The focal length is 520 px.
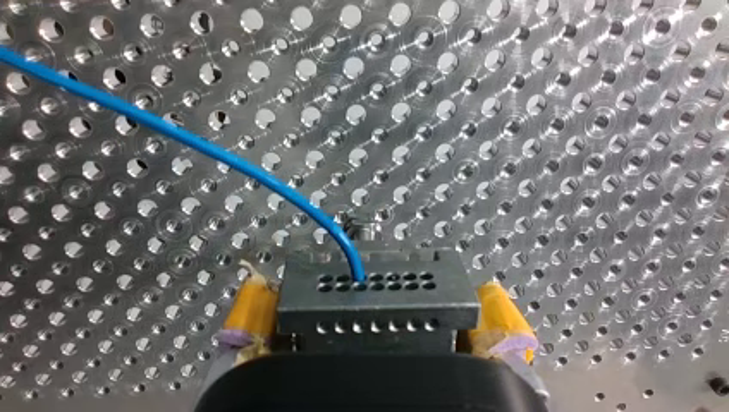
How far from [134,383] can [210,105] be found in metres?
0.169

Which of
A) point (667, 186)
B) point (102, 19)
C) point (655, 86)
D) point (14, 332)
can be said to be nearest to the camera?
point (102, 19)

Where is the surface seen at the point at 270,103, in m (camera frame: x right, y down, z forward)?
(-0.042, -0.051, 0.226)

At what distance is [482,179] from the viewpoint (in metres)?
0.246

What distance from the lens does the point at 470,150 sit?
0.240 metres

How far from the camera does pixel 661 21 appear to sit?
217 mm

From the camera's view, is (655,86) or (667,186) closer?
(655,86)

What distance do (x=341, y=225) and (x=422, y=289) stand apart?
13.4 centimetres

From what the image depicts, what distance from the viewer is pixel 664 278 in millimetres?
278

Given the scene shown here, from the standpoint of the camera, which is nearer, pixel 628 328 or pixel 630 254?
pixel 630 254

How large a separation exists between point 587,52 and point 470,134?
5.9 centimetres

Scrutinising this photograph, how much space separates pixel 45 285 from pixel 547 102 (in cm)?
26.0

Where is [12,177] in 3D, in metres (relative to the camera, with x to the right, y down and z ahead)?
(-0.161, -0.019, 0.236)

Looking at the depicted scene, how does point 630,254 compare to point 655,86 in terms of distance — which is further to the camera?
point 630,254

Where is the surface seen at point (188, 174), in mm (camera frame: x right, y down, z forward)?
(-82, -21, 239)

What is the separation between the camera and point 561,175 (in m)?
0.247

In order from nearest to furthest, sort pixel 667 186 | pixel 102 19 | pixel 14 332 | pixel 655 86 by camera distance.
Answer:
pixel 102 19
pixel 655 86
pixel 667 186
pixel 14 332

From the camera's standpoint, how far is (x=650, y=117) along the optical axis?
23.6cm

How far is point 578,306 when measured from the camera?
28.2cm

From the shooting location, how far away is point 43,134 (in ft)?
0.748

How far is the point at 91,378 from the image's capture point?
0.950 ft

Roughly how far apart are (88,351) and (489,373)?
261 mm

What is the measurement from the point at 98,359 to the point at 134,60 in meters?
0.166
